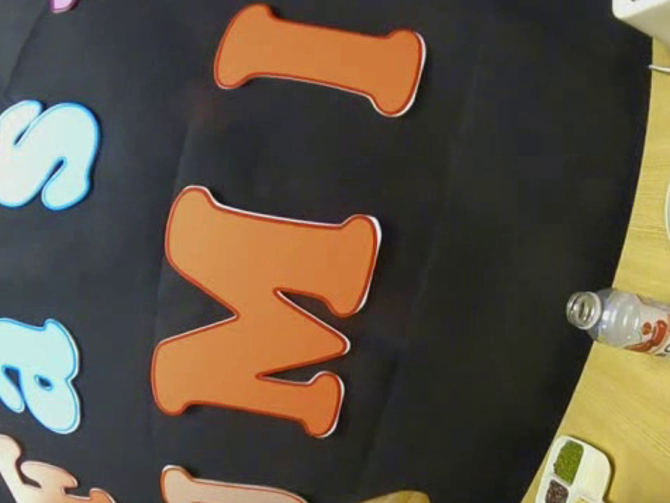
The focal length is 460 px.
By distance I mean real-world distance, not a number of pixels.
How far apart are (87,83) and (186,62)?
0.542 feet

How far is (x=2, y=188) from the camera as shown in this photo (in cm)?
60.4

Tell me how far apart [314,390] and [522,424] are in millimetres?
357

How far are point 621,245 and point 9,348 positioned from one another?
1.046 meters

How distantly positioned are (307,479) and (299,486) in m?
0.024

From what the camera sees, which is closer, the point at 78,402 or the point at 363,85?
the point at 363,85

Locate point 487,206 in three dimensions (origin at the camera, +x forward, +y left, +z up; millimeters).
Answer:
(615, -212, 77)

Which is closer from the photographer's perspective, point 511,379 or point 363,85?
point 363,85

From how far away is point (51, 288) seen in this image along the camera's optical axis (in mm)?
625

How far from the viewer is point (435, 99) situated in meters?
0.595

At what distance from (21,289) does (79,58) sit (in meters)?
0.434

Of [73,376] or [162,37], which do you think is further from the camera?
[73,376]

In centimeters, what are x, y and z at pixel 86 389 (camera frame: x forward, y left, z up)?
(64.4, 42.0, -23.8)

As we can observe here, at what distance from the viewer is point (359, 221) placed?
0.615 meters

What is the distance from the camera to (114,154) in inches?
23.65

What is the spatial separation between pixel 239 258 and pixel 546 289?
0.449 meters

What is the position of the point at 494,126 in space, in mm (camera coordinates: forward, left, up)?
(599, -220, 210)

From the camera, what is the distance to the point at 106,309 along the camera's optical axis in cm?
62.8

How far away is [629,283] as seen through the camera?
1.872ft

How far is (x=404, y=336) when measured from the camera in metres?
0.639

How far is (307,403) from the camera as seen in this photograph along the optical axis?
2.123 feet
